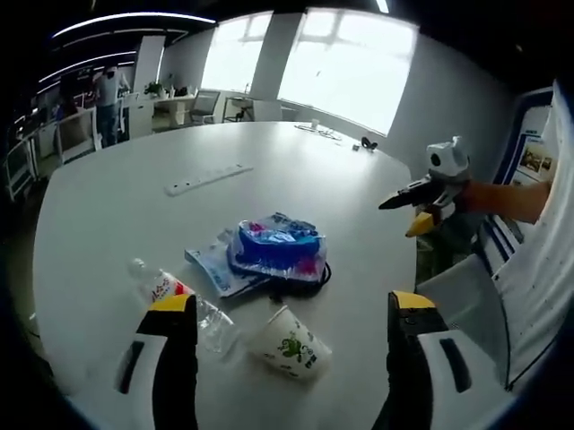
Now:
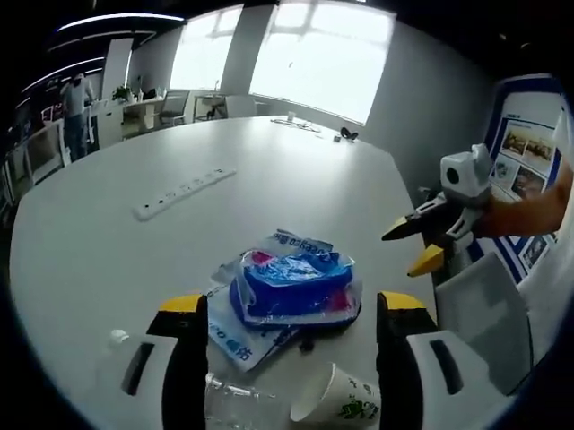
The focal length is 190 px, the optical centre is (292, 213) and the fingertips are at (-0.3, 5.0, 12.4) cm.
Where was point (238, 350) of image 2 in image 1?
[221, 283]
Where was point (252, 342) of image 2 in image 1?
[233, 281]
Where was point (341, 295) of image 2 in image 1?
[310, 261]
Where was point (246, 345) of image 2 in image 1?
[228, 282]
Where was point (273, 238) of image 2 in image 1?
[271, 218]
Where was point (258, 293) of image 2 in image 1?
[246, 247]
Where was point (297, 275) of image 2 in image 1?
[278, 240]
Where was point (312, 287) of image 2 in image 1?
[286, 249]
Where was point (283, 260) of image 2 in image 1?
[273, 232]
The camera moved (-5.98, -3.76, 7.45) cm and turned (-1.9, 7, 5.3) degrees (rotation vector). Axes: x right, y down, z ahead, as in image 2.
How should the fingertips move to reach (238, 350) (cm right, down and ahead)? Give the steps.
In image 1: (221, 283)
Lens distortion: too large to triangulate
Estimated depth ~ 14.3 cm
Right of the camera ~ -5.3 cm
Down from the camera ~ 13.4 cm
Offset = (right, down, depth) - fingertips = (-5.3, 13.4, 14.3) - (-0.3, 5.0, 12.4) = (-5.0, 8.4, 1.9) cm
Is that point where the fingertips would close? no
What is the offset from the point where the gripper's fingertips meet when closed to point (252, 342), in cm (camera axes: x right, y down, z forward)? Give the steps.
In image 1: (233, 281)
Lens distortion: too large to triangulate
Estimated depth ~ 15.6 cm
Right of the camera ~ -4.0 cm
Down from the camera ~ 13.1 cm
Offset = (right, down, depth) - fingertips = (-4.0, 13.1, 15.6) - (-0.3, 5.0, 12.4) = (-3.7, 8.1, 3.2) cm
Is that point where the fingertips would close? no
